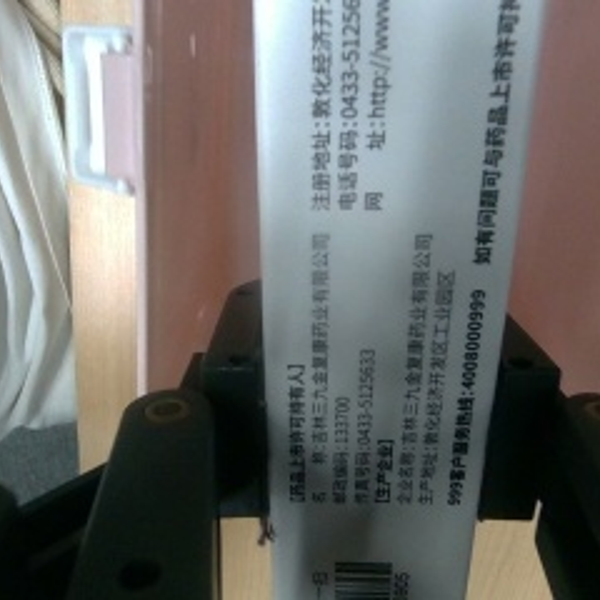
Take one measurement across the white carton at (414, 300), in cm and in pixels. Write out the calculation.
Physical size ≈ 3.0 cm
Opposite edges: (263, 300), (506, 300)
Size in pixels = 506 - 263 = 243 px
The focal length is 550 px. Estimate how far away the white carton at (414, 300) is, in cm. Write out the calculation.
Depth = focal length * physical size / size in pixels = 550 * 3.0 / 243 = 6.8 cm
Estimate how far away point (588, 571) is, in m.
0.063
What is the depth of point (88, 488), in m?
0.071
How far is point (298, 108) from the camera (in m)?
0.059
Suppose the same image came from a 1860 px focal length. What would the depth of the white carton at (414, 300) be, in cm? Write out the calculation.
Depth = focal length * physical size / size in pixels = 1860 * 3.0 / 243 = 23.0 cm
